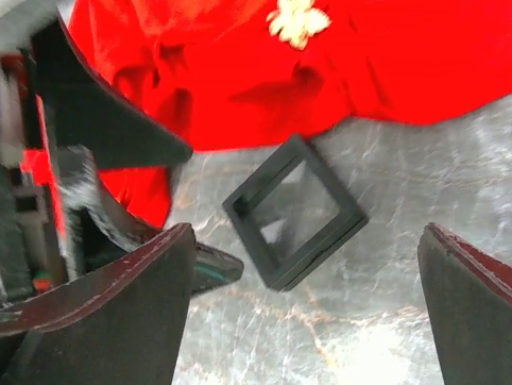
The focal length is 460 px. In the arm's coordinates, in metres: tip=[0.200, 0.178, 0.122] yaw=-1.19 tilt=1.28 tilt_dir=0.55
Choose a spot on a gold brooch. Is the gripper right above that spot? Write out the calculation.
Gold brooch: pixel (297, 18)
Spot straight below the gripper: (415, 275)
Error right in the picture ~ -0.061 m
Error up in the picture ~ 0.174 m
Picture right, in the arm's axes = (cos(yaw), sin(yaw)) = (cos(-1.19), sin(-1.19)) = (0.372, -0.928)
Picture up, in the arm's axes = (-sin(yaw), cos(yaw)) = (0.928, 0.372)
Move = error right * picture right + error up * picture up = -0.061 * (0.372, -0.928) + 0.174 * (0.928, 0.372) = (0.139, 0.121) m
New position = tip + move = (0.200, 0.178) + (0.139, 0.121) = (0.339, 0.299) m
Distance to move = sqrt(0.139**2 + 0.121**2) = 0.184 m
Lined up (within 0.02 m)? 0.184 >= 0.02, so no
